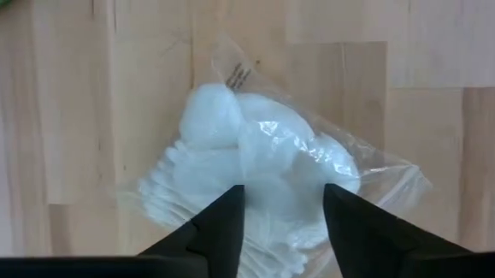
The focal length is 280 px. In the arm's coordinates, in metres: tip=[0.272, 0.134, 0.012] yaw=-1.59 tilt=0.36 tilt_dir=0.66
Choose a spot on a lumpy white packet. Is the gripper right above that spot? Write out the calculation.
Lumpy white packet: at (256, 154)
Going straight down, the gripper lands at: (290, 198)
Offset right in the picture: about -0.012 m
Offset up in the picture: about 0.018 m
Picture right, in the arm's axes = (cos(yaw), sin(yaw)) = (cos(-1.59), sin(-1.59)) = (-0.019, -1.000)
Picture up, in the arm's axes = (-sin(yaw), cos(yaw)) = (1.000, -0.019)
Move = offset right * picture right + offset up * picture up = -0.012 * (-0.019, -1.000) + 0.018 * (1.000, -0.019) = (0.018, 0.012) m
Goal = tip + move = (0.272, 0.134) + (0.018, 0.012) = (0.290, 0.146) m
Length of the move = sqrt(0.018^2 + 0.012^2) = 0.022 m
Lined up (within 0.02 m)? 0.022 >= 0.02, so no
